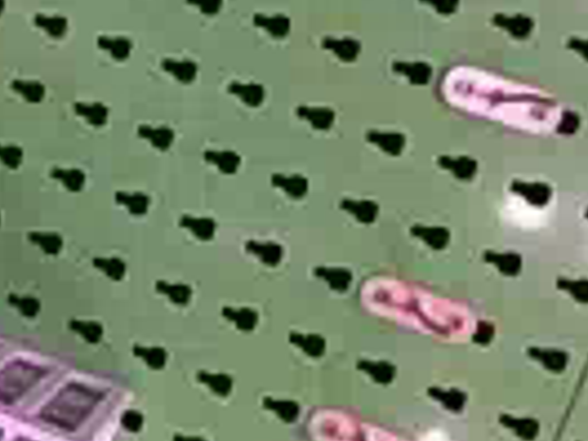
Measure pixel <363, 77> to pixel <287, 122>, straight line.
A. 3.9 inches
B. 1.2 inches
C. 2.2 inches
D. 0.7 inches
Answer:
C. 2.2 inches
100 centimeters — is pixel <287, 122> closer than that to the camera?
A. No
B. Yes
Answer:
B. Yes
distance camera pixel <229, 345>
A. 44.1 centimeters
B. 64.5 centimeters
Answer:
B. 64.5 centimeters
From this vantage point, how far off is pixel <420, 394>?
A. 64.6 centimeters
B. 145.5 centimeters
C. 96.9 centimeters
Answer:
A. 64.6 centimeters
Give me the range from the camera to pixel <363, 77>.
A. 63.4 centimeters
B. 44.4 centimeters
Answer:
A. 63.4 centimeters
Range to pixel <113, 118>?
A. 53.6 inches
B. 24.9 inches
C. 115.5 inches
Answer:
B. 24.9 inches
